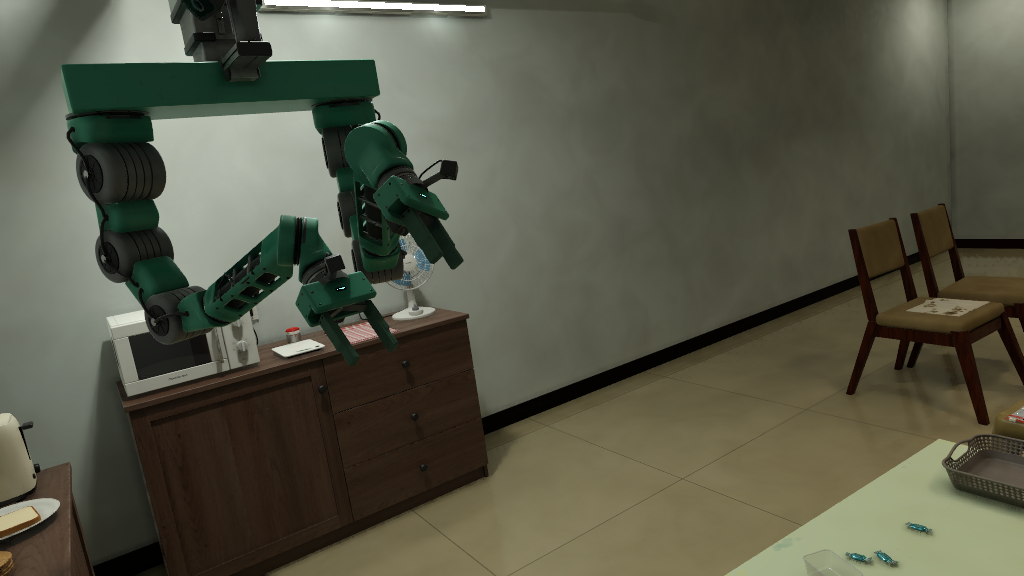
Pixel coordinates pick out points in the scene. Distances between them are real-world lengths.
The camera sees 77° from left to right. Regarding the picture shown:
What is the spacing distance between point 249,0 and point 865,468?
2.822 metres

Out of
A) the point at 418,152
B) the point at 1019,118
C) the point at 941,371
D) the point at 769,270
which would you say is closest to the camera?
the point at 418,152

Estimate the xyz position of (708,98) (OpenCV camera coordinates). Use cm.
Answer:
(139.8, -134.8, 456.4)

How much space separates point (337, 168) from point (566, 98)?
8.602 ft

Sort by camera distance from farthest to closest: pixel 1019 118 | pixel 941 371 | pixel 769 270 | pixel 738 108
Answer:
pixel 1019 118, pixel 769 270, pixel 738 108, pixel 941 371

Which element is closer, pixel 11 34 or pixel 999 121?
pixel 11 34

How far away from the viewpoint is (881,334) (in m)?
3.323

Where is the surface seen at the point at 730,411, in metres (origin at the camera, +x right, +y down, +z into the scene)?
(1.191, 0.673, 3.496)

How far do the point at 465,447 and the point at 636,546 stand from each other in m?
0.950

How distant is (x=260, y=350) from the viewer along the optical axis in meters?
2.807

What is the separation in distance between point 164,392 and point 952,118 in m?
7.648

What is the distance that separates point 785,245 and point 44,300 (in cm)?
488.1

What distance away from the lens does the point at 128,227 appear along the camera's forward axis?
124.9 cm

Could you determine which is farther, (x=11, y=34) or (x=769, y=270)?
(x=769, y=270)

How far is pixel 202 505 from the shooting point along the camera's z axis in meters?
2.389

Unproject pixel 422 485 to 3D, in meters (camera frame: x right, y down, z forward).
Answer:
(-0.405, 0.893, 2.902)

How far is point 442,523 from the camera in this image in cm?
275.3

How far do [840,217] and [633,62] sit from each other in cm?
273.5

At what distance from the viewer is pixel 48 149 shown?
2.441 m

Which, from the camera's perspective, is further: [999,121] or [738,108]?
[999,121]

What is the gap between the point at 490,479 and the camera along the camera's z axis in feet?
10.155

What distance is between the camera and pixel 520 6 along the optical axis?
3612 millimetres

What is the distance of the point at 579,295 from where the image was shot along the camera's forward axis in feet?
13.105
